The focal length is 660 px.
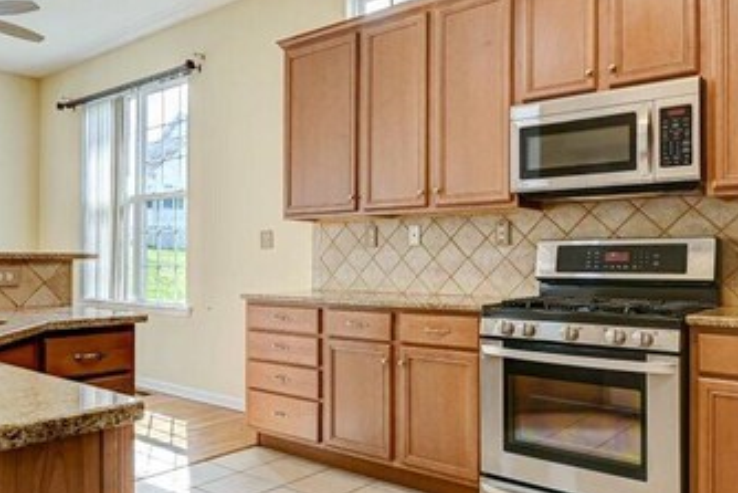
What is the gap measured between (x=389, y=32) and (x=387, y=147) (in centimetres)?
61

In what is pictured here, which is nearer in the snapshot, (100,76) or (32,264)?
(32,264)

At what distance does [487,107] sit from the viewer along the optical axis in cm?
318

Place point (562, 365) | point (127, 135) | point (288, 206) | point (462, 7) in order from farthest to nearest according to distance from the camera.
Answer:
point (127, 135) → point (288, 206) → point (462, 7) → point (562, 365)

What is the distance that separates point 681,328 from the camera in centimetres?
240

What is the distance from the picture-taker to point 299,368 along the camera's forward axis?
11.7ft

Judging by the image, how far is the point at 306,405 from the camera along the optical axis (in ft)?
11.6

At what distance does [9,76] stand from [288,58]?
3997mm

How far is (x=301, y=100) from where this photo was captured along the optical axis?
388cm

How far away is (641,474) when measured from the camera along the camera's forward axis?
244 cm

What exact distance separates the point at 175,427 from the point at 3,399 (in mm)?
3387

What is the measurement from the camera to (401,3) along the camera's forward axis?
3663 millimetres

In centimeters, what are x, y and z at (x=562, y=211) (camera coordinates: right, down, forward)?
(91, -17, 322)

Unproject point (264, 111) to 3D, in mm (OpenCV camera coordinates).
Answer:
(-748, -941, 4540)

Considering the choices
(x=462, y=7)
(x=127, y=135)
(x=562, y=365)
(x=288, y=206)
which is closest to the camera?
(x=562, y=365)

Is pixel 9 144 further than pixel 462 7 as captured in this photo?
Yes

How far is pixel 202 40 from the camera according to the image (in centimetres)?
499

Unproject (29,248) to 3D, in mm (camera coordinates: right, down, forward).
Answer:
(-3458, 22, 6382)

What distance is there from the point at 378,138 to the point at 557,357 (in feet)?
5.03

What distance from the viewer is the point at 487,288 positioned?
346 centimetres

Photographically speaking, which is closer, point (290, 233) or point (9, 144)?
point (290, 233)

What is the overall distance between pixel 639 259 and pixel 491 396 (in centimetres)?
87

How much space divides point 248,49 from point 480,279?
2452 millimetres
